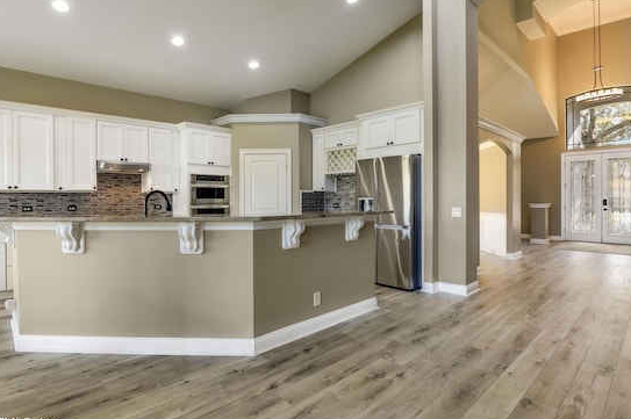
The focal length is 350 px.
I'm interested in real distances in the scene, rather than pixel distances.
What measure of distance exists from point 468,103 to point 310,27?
2.40m

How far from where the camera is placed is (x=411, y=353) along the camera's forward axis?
277 cm

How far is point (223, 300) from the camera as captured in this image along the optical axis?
268 cm

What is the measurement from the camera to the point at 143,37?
14.2 feet

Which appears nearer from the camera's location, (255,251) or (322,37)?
(255,251)

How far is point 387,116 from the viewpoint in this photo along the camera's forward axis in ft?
16.2

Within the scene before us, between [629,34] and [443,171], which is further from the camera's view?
[629,34]

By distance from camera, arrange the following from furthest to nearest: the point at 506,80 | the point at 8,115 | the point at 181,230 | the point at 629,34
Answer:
the point at 629,34 > the point at 506,80 > the point at 8,115 > the point at 181,230

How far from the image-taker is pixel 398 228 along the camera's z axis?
4.65 meters

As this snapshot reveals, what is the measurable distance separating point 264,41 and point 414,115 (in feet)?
7.81

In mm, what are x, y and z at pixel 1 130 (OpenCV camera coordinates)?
(-3908, -985, 4180)

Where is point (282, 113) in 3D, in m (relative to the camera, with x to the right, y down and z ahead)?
(-0.60, -1.77, 6.32)

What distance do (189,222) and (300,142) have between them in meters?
3.86

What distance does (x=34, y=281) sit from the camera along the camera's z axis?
269 centimetres

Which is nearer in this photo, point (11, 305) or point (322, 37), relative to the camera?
point (11, 305)

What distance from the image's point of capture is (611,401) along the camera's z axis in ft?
7.08

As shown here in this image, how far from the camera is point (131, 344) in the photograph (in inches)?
105

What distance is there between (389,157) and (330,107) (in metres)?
2.09

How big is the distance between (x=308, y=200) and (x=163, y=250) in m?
3.85

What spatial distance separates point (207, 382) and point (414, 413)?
1286mm

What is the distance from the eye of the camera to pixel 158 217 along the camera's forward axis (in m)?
2.62

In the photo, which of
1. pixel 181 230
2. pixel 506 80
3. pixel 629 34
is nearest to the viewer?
pixel 181 230

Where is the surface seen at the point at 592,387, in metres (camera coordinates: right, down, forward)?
(1.75, 1.12, 2.31)
